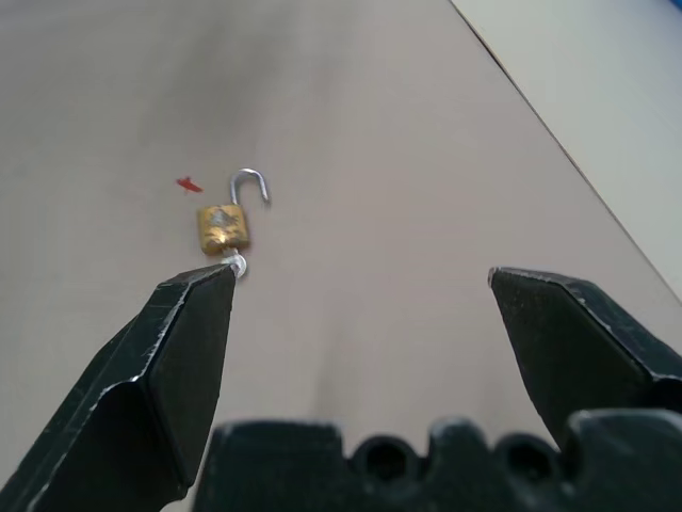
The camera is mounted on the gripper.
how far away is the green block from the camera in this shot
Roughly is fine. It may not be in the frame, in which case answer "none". none
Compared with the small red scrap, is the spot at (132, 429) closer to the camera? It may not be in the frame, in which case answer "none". yes
